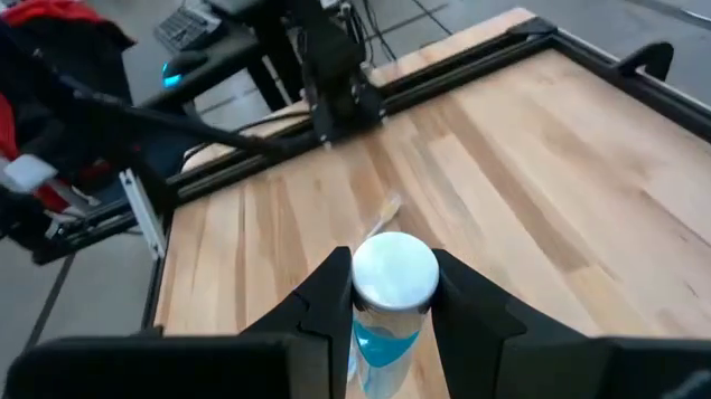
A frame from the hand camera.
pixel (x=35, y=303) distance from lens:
194.9 cm
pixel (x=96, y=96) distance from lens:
50.8 cm
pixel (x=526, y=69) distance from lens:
60.1 cm
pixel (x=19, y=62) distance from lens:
45.3 cm
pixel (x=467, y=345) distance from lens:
7.2 cm
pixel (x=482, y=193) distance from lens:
46.5 cm
